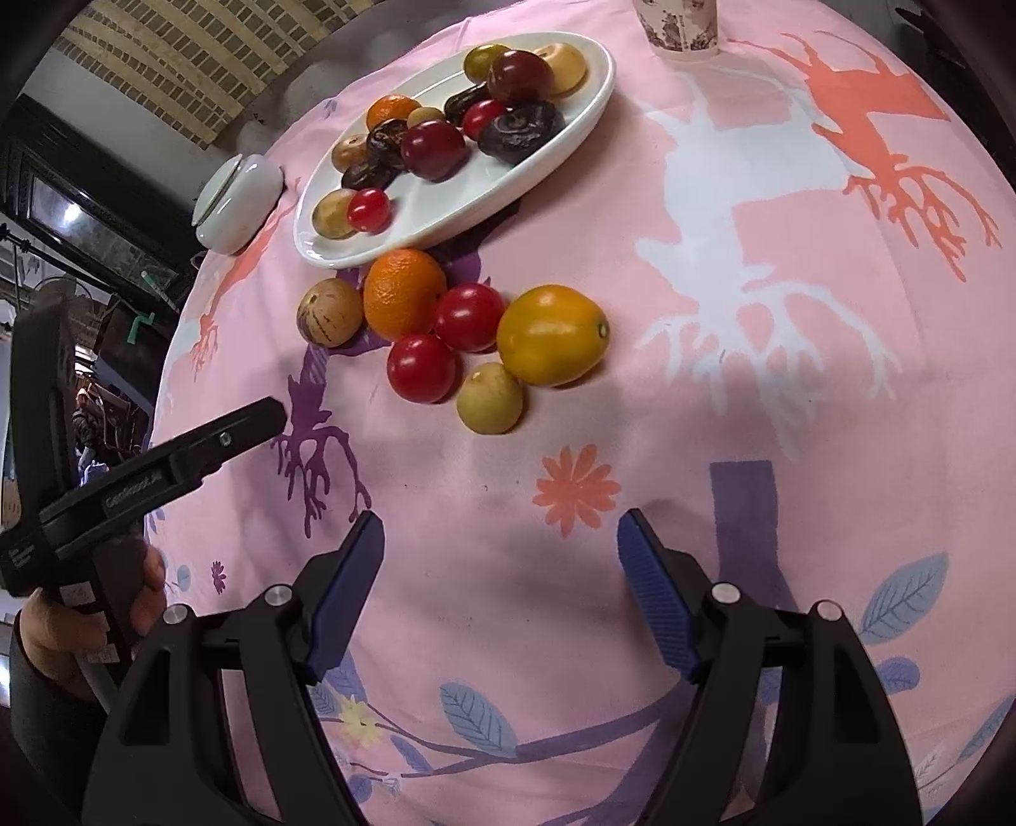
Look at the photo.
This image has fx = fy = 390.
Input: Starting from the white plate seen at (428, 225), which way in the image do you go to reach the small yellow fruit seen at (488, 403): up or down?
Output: down
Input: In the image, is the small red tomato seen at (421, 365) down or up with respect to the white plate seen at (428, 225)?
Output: down
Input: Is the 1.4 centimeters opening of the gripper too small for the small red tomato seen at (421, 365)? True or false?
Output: true
